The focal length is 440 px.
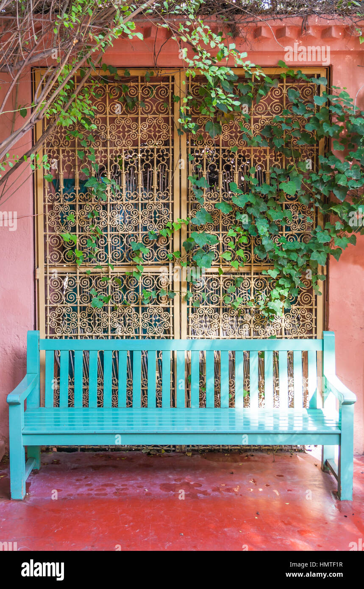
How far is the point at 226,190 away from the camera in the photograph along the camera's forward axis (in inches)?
154

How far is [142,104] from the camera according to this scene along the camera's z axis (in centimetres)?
383

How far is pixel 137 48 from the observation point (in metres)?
3.76

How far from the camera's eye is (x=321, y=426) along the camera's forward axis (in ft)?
10.5

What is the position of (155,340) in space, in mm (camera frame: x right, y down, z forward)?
(-225, 384, 3668)

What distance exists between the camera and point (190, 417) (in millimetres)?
3406

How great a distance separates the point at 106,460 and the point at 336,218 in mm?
2936

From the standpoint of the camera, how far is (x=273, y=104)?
3875 millimetres

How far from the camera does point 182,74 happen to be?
3.82 metres

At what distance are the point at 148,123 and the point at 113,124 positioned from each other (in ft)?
1.01

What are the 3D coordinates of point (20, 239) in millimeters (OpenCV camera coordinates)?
(-1440, -489, 3885)

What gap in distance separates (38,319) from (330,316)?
2636 millimetres

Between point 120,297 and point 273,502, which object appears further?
point 120,297

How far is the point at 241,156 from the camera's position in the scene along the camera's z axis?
12.8 feet

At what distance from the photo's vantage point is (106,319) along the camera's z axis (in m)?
3.96

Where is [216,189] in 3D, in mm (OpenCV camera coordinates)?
(308, -940, 3902)

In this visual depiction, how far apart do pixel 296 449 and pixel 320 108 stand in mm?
3025

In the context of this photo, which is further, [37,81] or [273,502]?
[37,81]

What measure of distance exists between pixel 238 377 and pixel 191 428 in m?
0.71

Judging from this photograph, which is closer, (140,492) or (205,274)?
(140,492)
